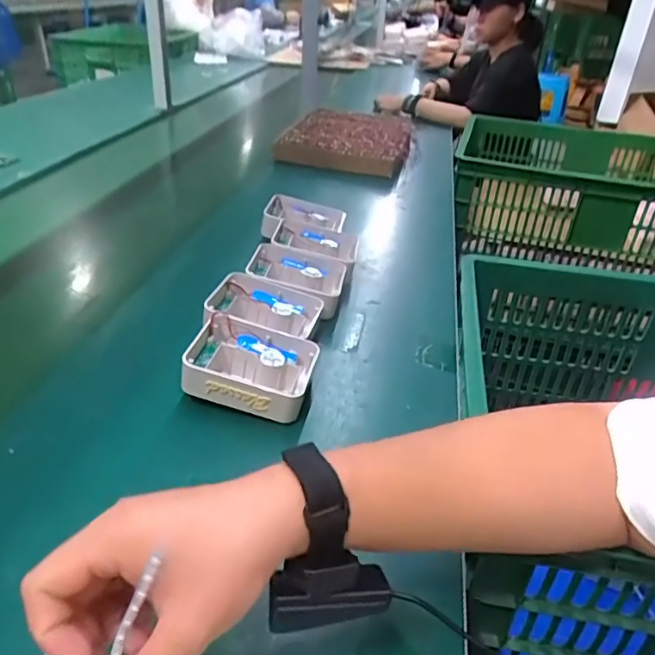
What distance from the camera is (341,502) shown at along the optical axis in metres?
0.31

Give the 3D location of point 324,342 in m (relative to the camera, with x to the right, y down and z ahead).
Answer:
(-0.003, 0.019, 0.706)

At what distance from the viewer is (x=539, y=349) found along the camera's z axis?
32.10 inches

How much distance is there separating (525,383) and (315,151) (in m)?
0.71

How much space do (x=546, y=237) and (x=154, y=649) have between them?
44.60 inches

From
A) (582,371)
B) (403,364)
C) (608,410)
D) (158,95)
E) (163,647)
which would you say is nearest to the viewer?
(163,647)

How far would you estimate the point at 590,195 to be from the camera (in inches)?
43.63

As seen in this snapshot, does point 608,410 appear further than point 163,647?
Yes

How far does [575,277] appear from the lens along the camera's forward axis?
2.410 ft

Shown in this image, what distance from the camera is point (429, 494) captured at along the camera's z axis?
0.34 m

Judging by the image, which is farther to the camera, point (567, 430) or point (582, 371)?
point (582, 371)

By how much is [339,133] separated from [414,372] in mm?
873

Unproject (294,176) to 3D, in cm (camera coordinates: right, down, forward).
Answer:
(-7.3, -33.7, 123.1)

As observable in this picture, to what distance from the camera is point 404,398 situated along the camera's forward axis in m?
0.61

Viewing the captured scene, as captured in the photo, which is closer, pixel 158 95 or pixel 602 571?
pixel 602 571

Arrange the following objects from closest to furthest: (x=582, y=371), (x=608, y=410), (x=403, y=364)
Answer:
(x=608, y=410)
(x=403, y=364)
(x=582, y=371)

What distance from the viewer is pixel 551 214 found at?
118.8cm

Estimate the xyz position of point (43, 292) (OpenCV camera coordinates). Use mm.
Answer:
(-502, -62, 972)

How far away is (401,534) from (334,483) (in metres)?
0.07

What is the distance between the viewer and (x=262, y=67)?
258.0 centimetres

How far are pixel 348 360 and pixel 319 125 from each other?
94.1 centimetres

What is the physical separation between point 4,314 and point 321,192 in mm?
685

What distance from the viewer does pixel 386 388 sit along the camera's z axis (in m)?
0.62
